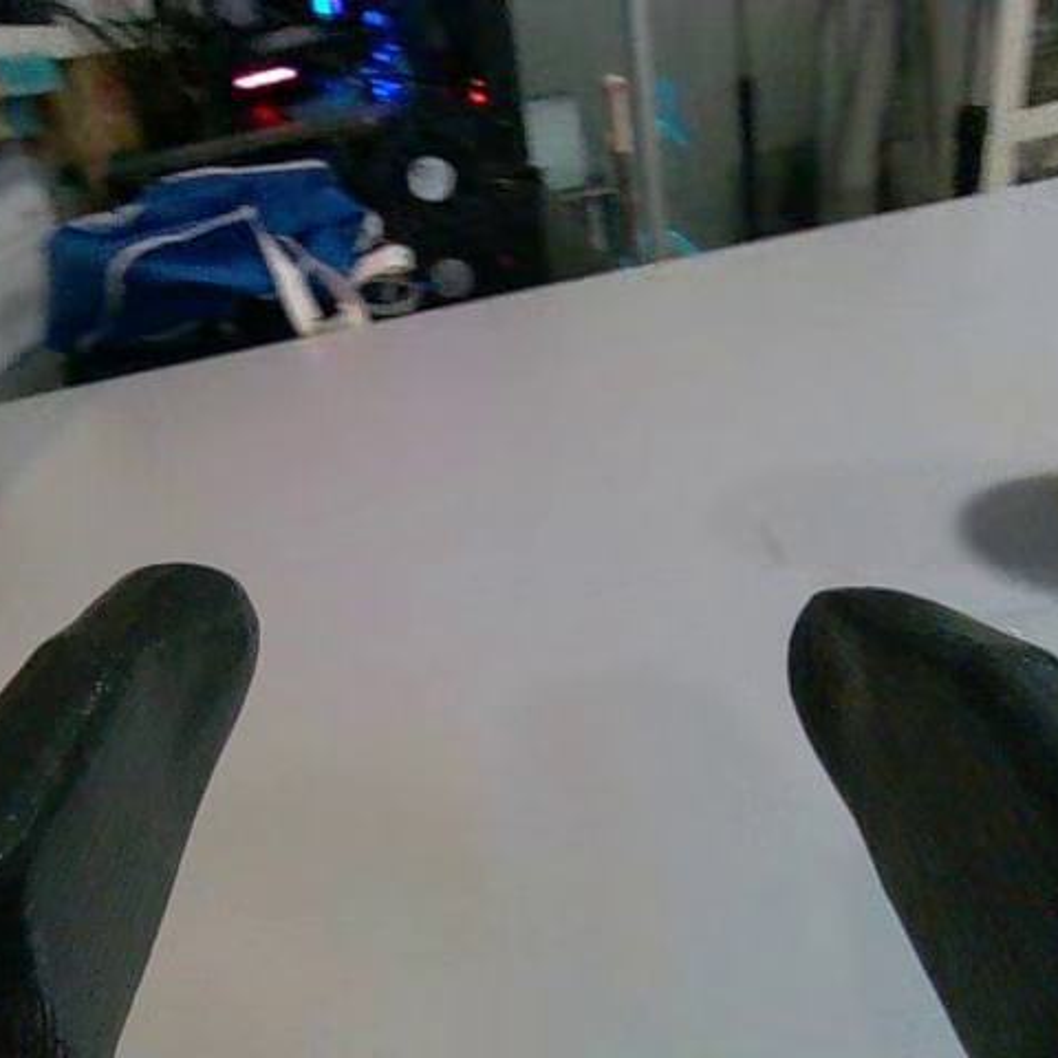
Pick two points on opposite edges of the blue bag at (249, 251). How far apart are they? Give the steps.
Physical size ≈ 32.4 cm
Endpoints: (52, 268), (377, 241)
Apparent size = √((377 - 52)² + (268 - 241)²) = 326 px
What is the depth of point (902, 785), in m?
0.083
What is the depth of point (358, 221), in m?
0.932
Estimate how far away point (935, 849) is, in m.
0.078
